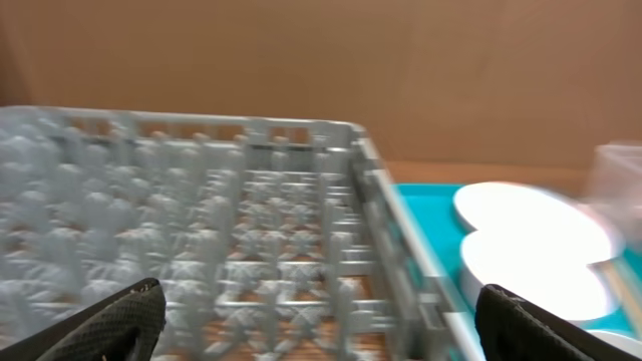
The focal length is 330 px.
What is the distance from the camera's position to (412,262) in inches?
9.45

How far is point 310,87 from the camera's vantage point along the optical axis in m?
0.572

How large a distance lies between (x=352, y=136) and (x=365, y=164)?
0.099 meters

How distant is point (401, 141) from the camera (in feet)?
2.074

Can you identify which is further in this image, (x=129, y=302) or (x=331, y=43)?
(x=331, y=43)

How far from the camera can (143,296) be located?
0.085 metres

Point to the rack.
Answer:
(252, 202)

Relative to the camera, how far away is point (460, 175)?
615 mm

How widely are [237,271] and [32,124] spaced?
0.382 meters

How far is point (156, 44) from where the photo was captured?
1.748 ft

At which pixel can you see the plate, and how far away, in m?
[522,215], 0.467 m

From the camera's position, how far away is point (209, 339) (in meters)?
0.264

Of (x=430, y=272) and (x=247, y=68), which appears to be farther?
(x=247, y=68)

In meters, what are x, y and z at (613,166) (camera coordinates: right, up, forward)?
(0.417, 0.020, 0.460)

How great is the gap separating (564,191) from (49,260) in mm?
758

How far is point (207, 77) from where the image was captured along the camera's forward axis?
55.9 cm

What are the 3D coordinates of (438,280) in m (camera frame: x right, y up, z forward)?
(0.077, -0.065, 0.213)

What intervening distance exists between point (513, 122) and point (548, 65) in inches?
4.38

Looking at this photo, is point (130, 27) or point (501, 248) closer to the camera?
point (501, 248)
